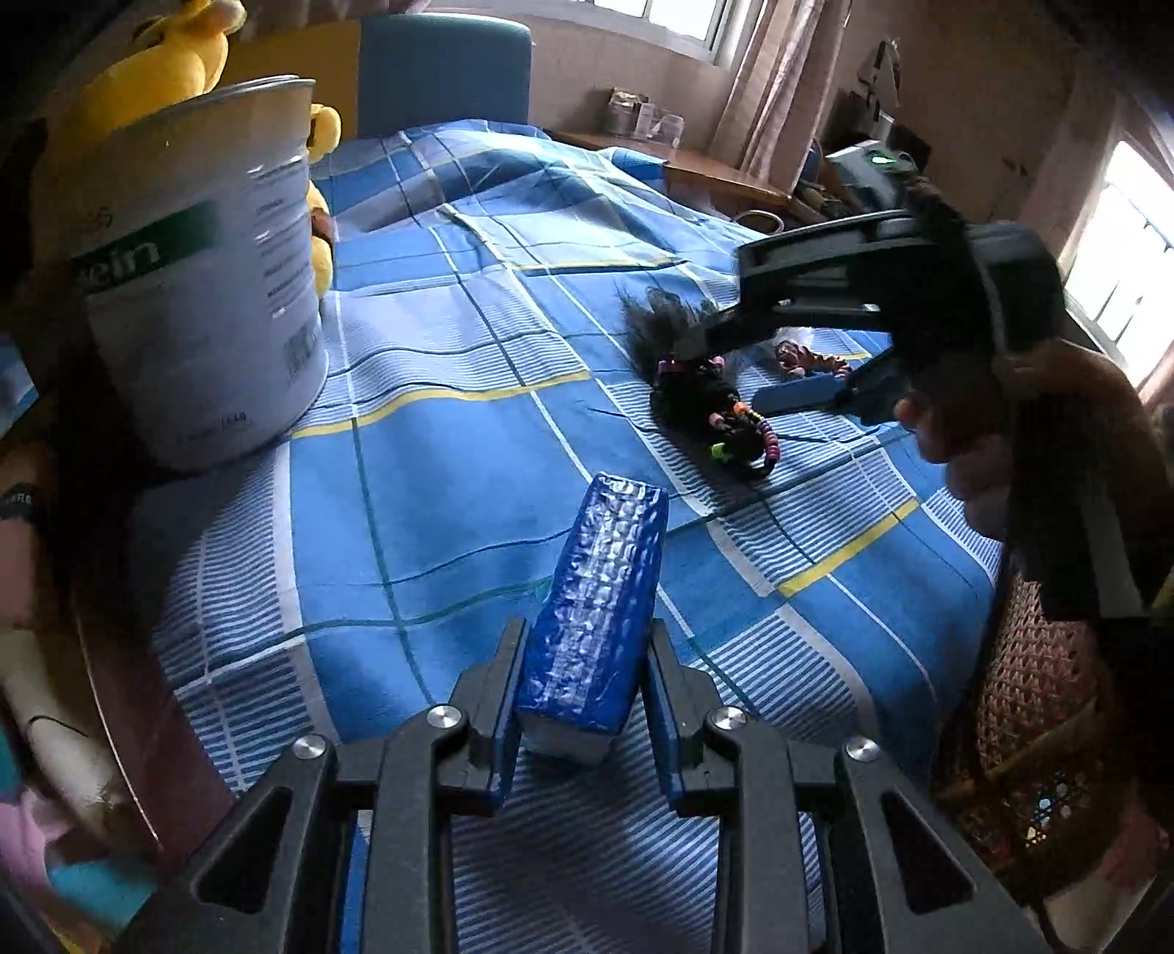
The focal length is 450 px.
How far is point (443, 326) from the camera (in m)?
0.258
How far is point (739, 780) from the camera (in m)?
0.061
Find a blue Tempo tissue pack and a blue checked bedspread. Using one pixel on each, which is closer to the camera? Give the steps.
Blue Tempo tissue pack: at (588, 637), depth: about 10.1 cm
Blue checked bedspread: at (320, 584), depth: about 13.9 cm
Depths: 10.1 < 13.9
Closer to the camera: blue Tempo tissue pack
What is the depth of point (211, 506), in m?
0.150
